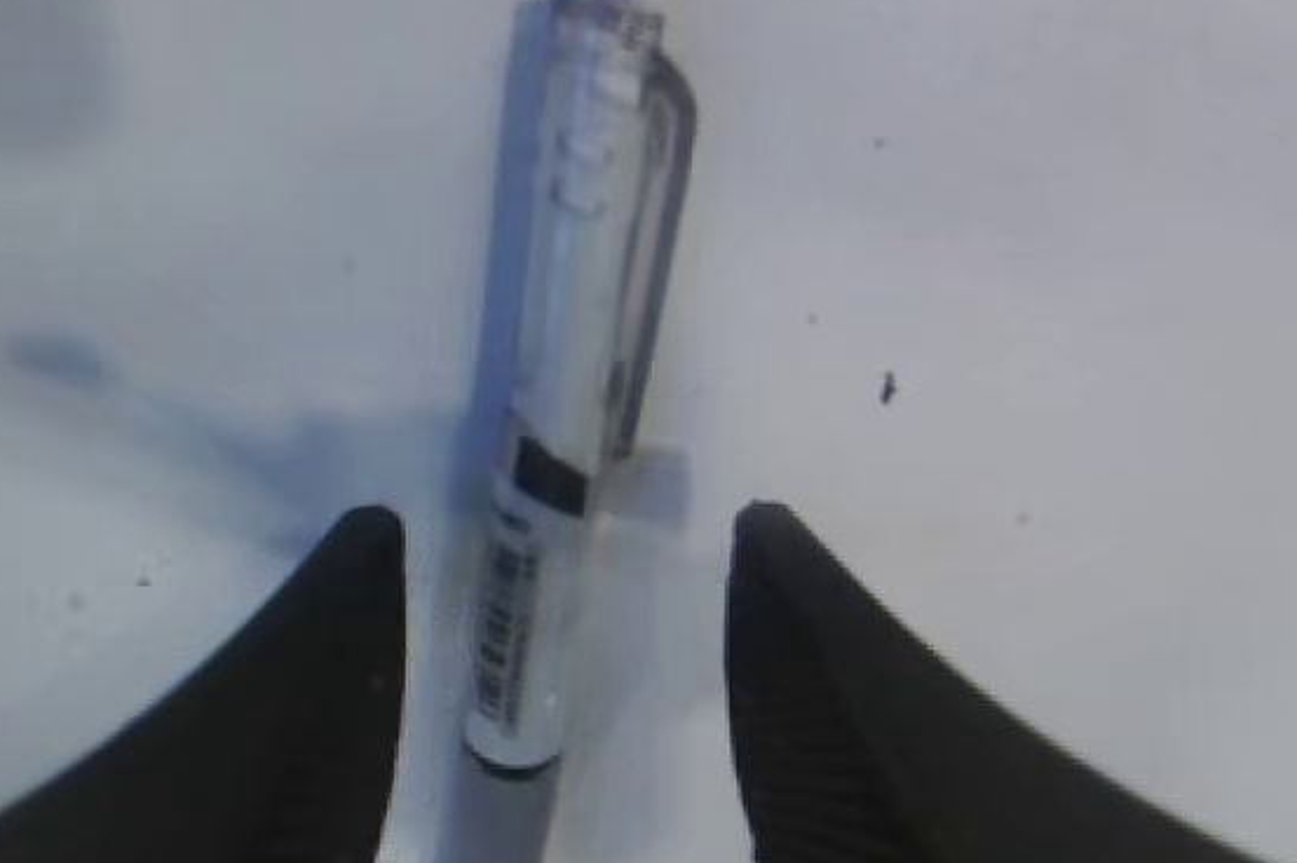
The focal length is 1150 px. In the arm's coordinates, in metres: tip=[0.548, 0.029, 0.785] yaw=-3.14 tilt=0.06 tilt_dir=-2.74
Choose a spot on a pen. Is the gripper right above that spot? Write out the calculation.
Pen: at (618, 113)
Spot straight below the gripper: (567, 571)
Error right in the picture: about 0.004 m
Error up in the picture: about 0.050 m
Picture right, in the arm's axes = (cos(yaw), sin(yaw)) = (cos(-3.14), sin(-3.14)) = (-1.000, -0.002)
Picture up, in the arm's axes = (-sin(yaw), cos(yaw)) = (0.002, -1.000)
Move = error right * picture right + error up * picture up = 0.004 * (-1.000, -0.002) + 0.050 * (0.002, -1.000) = (-0.004, -0.050) m
Target = tip + move = (0.548, 0.029) + (-0.004, -0.050) = (0.544, -0.021) m
Distance to move = sqrt((-0.004)^2 + (-0.050)^2) = 0.050 m
Lined up (within 0.02 m)? 0.050 >= 0.02, so no
